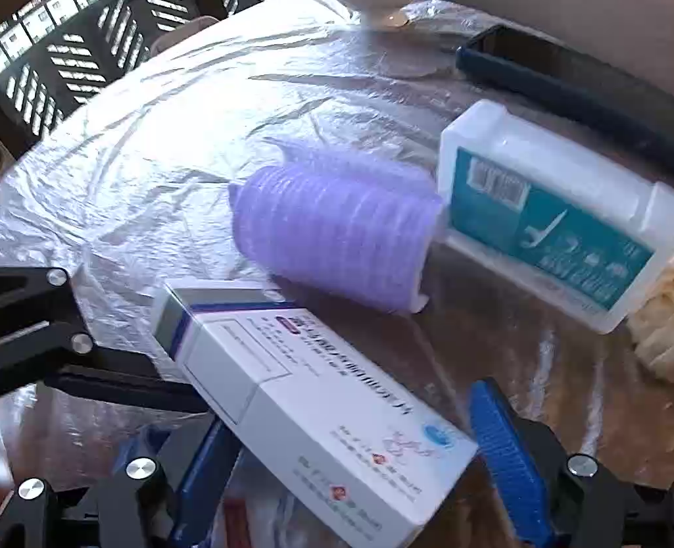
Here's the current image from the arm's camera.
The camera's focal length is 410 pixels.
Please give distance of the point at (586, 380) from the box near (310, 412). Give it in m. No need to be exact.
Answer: 0.09m
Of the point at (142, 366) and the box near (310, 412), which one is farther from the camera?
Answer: the point at (142, 366)
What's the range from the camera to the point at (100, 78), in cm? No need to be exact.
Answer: 96cm
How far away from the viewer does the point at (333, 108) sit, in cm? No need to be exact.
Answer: 21cm
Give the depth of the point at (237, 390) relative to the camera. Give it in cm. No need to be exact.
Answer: 9cm
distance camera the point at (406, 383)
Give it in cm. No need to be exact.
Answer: 13cm
